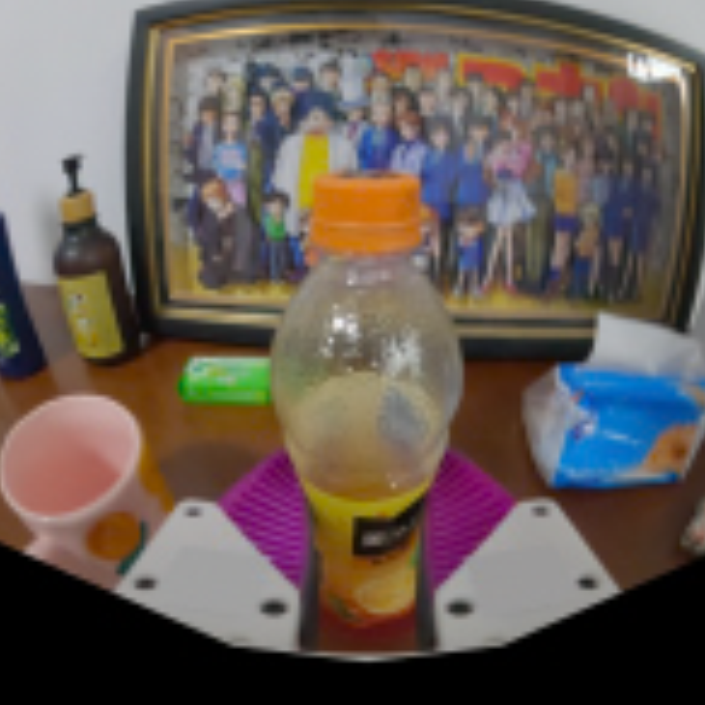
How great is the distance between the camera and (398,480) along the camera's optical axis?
0.102 m

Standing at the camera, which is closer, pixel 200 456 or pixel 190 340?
pixel 200 456

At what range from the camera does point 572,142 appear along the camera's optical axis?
0.321 metres

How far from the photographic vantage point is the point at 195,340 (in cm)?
43.3

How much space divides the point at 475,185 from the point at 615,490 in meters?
0.289

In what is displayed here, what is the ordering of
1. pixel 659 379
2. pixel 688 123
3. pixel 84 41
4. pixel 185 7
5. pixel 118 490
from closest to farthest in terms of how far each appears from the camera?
1. pixel 118 490
2. pixel 659 379
3. pixel 185 7
4. pixel 688 123
5. pixel 84 41

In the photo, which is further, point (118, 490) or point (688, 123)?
point (688, 123)

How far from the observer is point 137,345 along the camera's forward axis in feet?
1.326

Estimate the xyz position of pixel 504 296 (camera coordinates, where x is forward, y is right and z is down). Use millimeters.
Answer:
(388, 147, -51)

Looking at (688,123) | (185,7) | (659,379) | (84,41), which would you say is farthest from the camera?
(84,41)

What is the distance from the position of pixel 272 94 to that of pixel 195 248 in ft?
0.558

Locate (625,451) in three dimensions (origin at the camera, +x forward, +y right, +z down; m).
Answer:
(0.259, 0.198, 0.083)

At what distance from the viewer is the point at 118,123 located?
0.402 metres

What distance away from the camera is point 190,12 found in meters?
0.273

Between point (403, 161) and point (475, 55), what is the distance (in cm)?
12.5

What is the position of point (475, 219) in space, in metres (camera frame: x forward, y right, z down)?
(0.358, 0.112, -0.118)

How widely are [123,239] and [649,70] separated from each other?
2.167ft

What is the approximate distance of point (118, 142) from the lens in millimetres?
415

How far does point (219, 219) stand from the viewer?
0.381 m

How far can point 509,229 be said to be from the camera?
360 mm

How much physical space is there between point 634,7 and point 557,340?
16.04 inches

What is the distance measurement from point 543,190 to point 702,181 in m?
0.203

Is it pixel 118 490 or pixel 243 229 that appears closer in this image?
pixel 118 490
